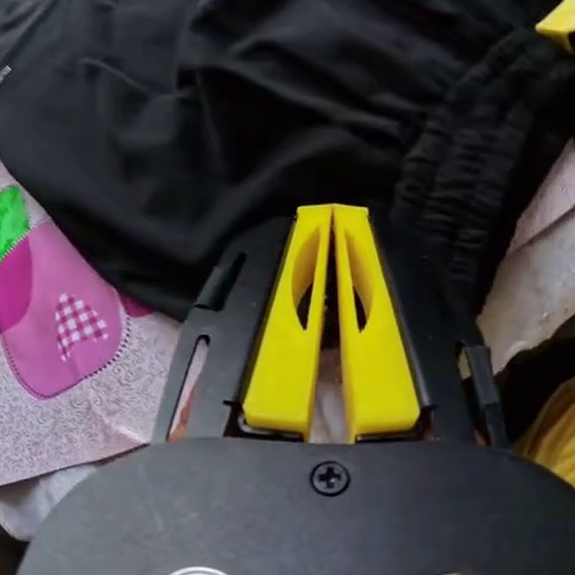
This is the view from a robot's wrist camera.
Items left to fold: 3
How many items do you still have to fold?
3 items

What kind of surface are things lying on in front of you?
A pale pink patterned sheet

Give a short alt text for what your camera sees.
Gripper over black clothing

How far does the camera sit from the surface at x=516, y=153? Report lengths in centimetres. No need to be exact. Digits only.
18

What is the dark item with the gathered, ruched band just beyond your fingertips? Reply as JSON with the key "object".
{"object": "garment"}

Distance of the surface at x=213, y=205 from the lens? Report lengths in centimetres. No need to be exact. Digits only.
23

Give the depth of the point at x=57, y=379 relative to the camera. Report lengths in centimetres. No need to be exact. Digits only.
26

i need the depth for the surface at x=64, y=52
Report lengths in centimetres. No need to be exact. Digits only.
28

